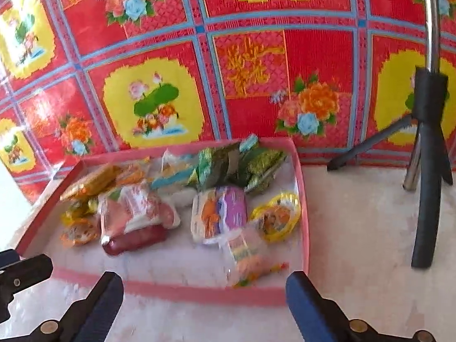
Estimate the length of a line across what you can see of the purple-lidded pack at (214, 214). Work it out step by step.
Actual size ≈ 4.7 cm
Edges: (192, 217), (246, 212)
Apparent size = sqrt((246 - 192)^2 + (217 - 212)^2) = 54 px
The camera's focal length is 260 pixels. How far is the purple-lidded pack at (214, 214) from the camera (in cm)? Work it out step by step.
Depth = focal length * actual size / apparent size = 260 * 4.7 / 54 = 22.6 cm
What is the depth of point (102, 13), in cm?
18.5
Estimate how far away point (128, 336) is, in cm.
16.6
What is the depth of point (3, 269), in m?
0.12
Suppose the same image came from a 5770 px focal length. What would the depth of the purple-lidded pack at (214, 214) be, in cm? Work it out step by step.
Depth = focal length * actual size / apparent size = 5770 * 4.7 / 54 = 502.2 cm
